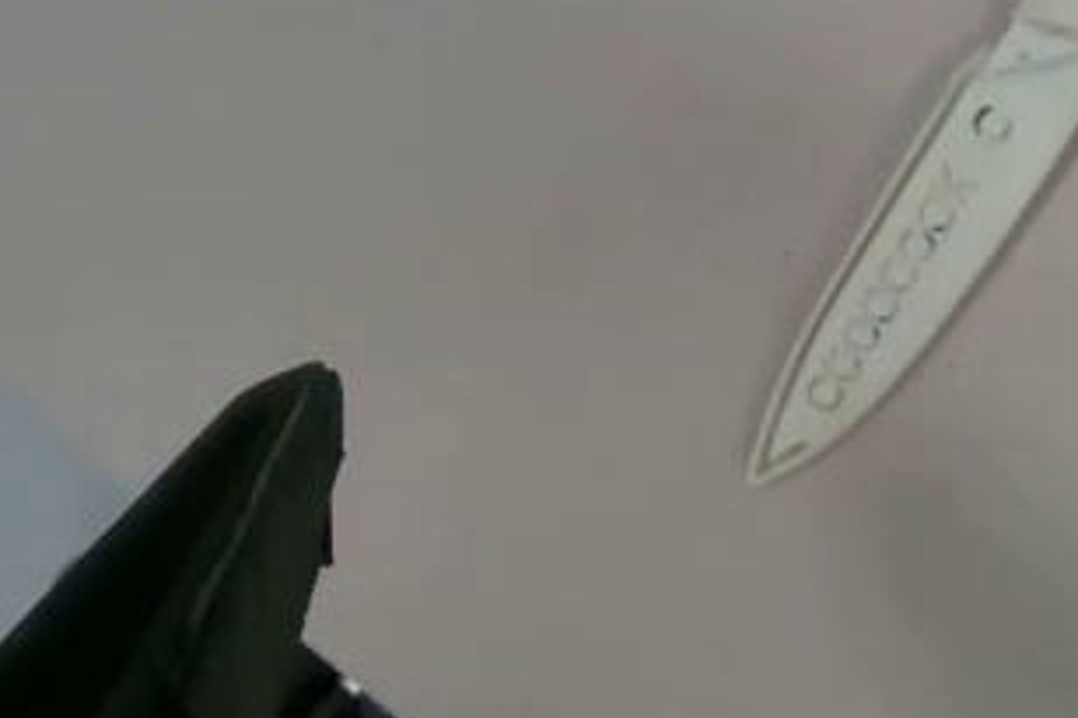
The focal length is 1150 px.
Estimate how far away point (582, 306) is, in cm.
26.2
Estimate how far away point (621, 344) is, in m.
0.26
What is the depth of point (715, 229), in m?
0.26
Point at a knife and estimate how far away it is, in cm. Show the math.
Location: (1030, 85)
Edge pixels: (943, 96), (1051, 168)
Apparent span = √((1051 − 943)² + (168 − 96)²) = 130 px
True span ≈ 2.8 cm
Distance = focal length × true span ÷ apparent span = 1150 × 2.8 ÷ 130 = 24.8 cm
